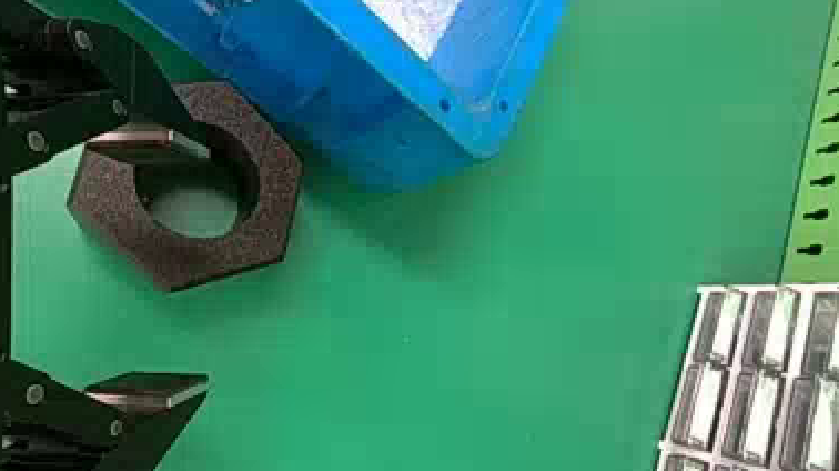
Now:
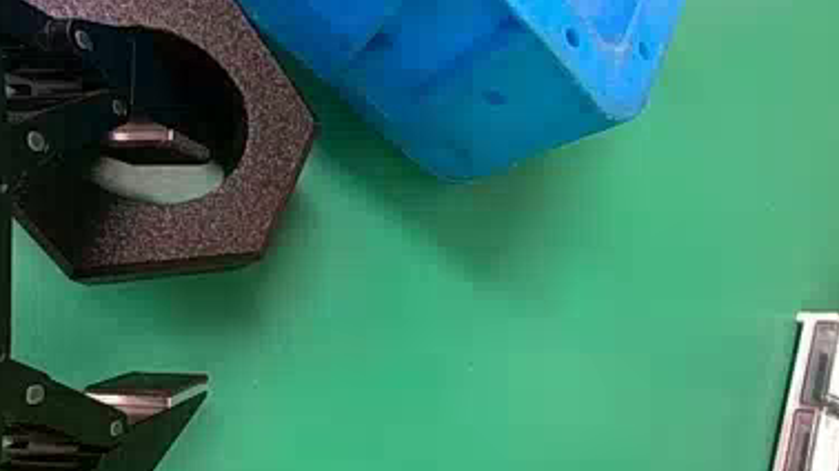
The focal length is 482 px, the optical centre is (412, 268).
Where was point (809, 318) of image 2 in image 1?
[705, 290]
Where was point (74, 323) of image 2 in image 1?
[108, 307]
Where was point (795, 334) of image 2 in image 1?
[695, 303]
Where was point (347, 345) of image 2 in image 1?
[308, 319]
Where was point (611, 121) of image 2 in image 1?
[478, 159]
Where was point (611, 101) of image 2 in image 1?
[478, 145]
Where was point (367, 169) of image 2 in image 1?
[320, 186]
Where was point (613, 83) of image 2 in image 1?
[478, 133]
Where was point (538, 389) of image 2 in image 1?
[463, 351]
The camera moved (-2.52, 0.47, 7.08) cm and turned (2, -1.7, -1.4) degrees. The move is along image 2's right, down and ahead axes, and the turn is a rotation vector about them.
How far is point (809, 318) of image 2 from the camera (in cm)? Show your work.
Match in image 1: (705, 290)
Lens distortion: small
Corrected for the turn = (705, 290) rotated by (-2, 1.7, 1.4) degrees = (725, 315)
Parallax in x = 725 - 809 = -84 px
Pixels from centre = 725 - 412 = 313 px
Depth = (focal length * move right - pixels from centre * move ahead) / parallax = (482 * (-2.52) - 313 * 7.08) / (-84) = (-1214.64 - 2216.04) / (-84) = -3430.68 / (-84) = 40.8 cm
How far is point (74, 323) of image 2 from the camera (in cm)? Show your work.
Match in image 1: (108, 307)
Lens distortion: small
Corrected for the turn = (108, 307) rotated by (-2, 1.7, 1.4) degrees = (126, 316)
Parallax in x = 126 - 74 = 52 px
Pixels from centre = 126 - 412 = -286 px
Depth = (focal length * move right - pixels from centre * move ahead) / parallax = (482 * (-2.52) - (-286) * 7.08) / 52 = (-1214.64 - (-2024.88)) / 52 = 810.24 / 52 = 15.6 cm
